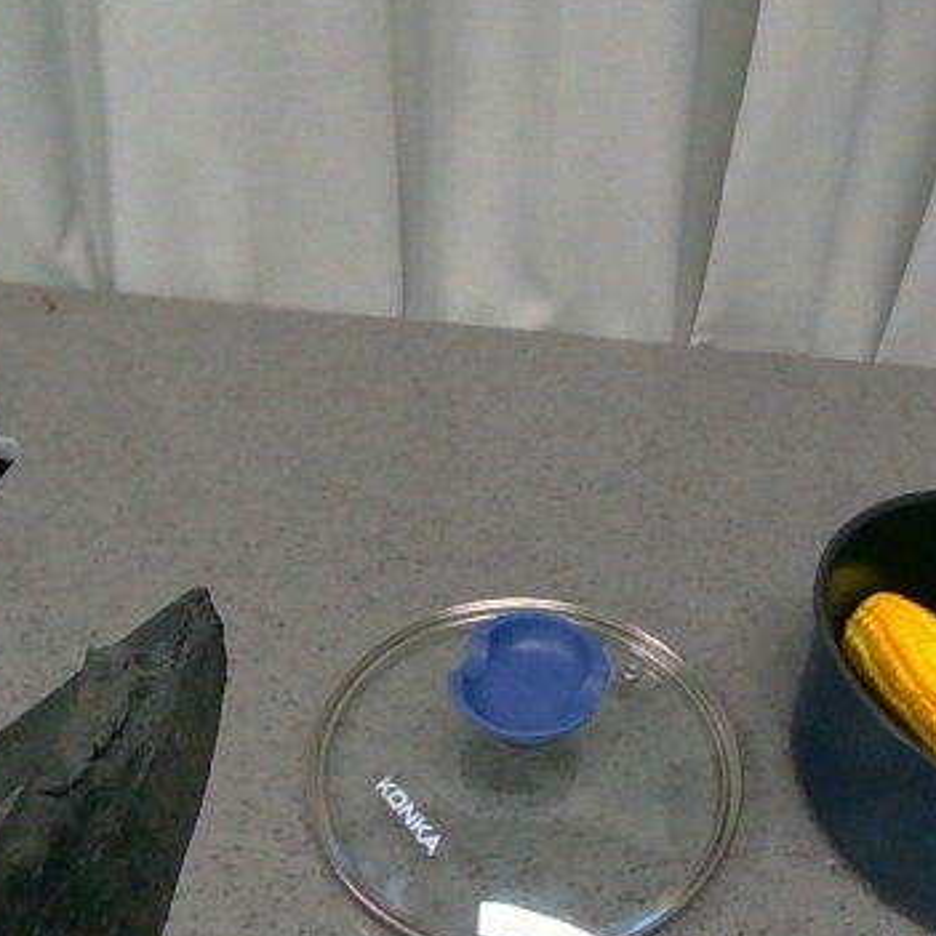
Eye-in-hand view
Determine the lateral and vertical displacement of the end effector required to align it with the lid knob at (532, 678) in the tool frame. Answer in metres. The gripper should go 0.019 metres to the left and 0.218 metres down.
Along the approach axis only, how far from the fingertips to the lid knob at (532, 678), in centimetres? About 22.5 centimetres.
